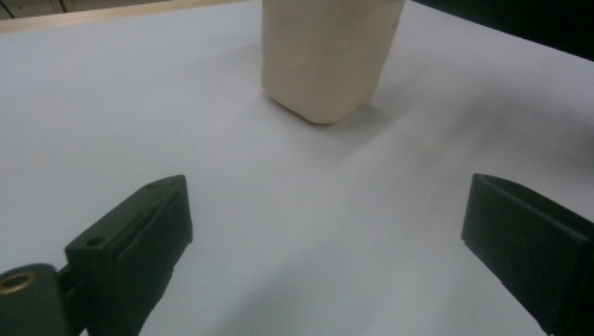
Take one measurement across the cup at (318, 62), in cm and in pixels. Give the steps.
Actual size ≈ 9.4 cm
Edges: (262, 62), (384, 62)
Apparent size = 384 − 262 = 122 px
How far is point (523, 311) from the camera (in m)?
0.153
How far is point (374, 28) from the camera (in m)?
0.199
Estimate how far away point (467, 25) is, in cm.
47.8
